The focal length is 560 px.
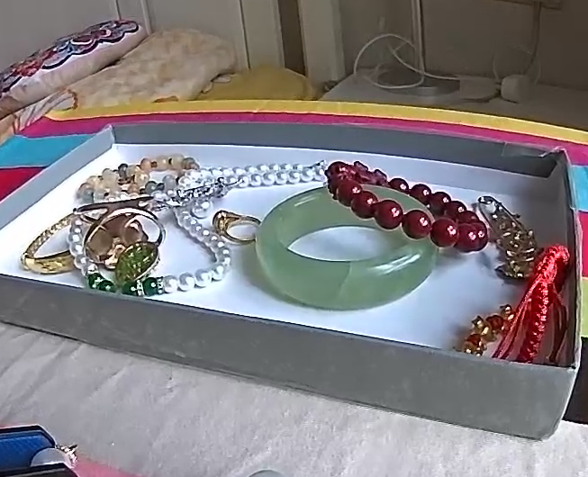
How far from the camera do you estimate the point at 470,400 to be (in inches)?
6.19

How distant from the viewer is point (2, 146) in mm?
499

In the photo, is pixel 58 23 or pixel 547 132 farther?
pixel 58 23

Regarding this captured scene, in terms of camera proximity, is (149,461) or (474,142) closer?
(149,461)

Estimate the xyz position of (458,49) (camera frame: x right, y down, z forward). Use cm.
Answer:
(32.5, -39.2, 104.2)

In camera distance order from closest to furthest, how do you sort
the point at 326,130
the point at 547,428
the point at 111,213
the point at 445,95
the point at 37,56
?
1. the point at 547,428
2. the point at 111,213
3. the point at 326,130
4. the point at 445,95
5. the point at 37,56

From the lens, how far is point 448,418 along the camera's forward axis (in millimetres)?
165

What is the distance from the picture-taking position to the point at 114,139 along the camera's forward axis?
0.378 meters

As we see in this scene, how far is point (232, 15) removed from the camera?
1148 mm

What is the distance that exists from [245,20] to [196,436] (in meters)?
1.116

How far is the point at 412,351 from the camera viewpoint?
15.5cm

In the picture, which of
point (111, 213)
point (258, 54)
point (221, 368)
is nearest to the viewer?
point (221, 368)

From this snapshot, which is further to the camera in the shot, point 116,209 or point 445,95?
point 445,95

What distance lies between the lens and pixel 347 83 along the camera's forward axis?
104.6 centimetres

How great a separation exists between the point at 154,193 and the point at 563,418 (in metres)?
0.249

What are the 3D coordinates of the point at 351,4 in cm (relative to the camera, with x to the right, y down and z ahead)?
(11.9, -49.4, 107.9)

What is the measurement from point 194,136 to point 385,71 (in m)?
0.773

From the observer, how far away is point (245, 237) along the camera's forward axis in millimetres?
274

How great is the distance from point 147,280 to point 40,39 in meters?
1.400

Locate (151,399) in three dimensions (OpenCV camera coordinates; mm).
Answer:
(-52, 57, 190)

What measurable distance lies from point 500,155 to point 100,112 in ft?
1.323

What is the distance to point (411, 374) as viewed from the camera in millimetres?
161

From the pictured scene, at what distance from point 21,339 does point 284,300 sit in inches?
4.83
